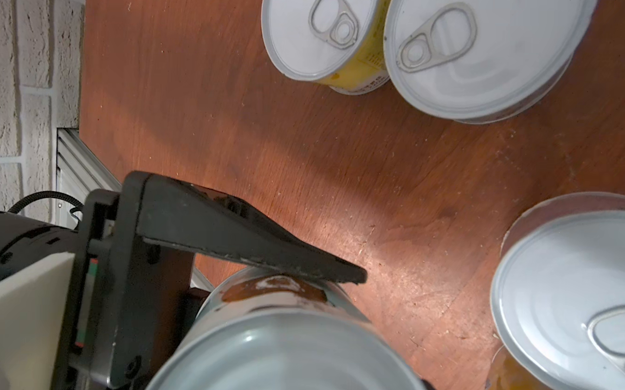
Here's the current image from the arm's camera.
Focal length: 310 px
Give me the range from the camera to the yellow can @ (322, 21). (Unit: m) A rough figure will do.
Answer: Somewhere near 0.18m.
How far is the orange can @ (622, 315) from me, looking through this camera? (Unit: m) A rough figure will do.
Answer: The depth is 0.13m.
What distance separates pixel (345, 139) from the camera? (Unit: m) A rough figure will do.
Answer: 0.25m, roughly.
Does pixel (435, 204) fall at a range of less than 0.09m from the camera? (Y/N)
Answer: N
